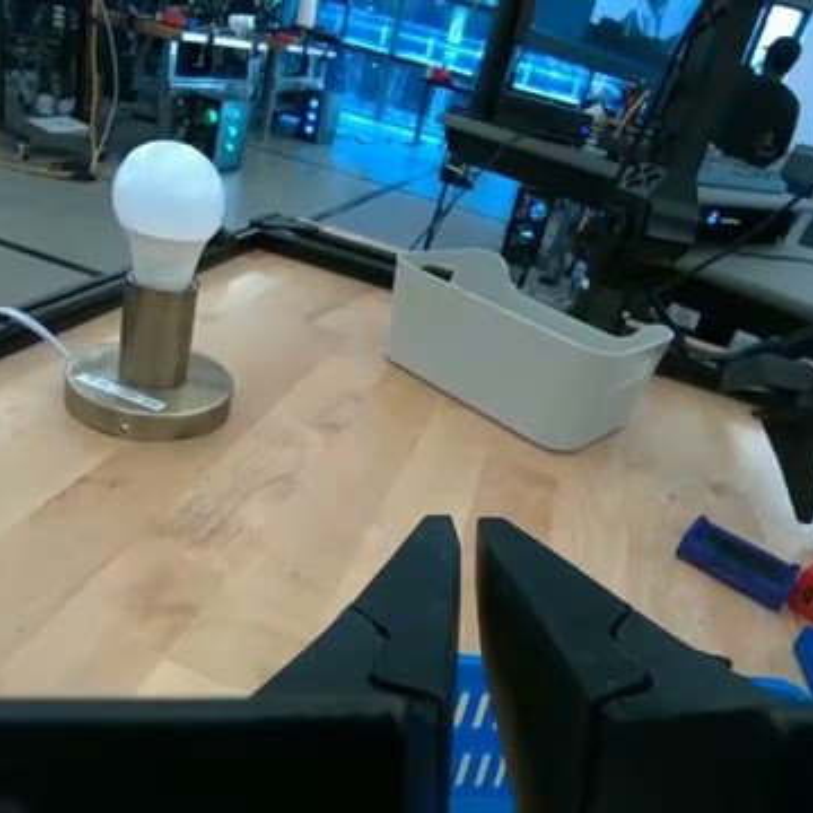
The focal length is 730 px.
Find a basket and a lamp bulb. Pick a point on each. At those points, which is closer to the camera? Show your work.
Basket: pixel (477, 766), depth ~ 24.9 cm
Lamp bulb: pixel (168, 195), depth ~ 37.8 cm
Depths: 24.9 < 37.8
Closer: basket
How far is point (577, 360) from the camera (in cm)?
48.7
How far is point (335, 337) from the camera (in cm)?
61.6
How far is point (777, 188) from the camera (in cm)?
127.1
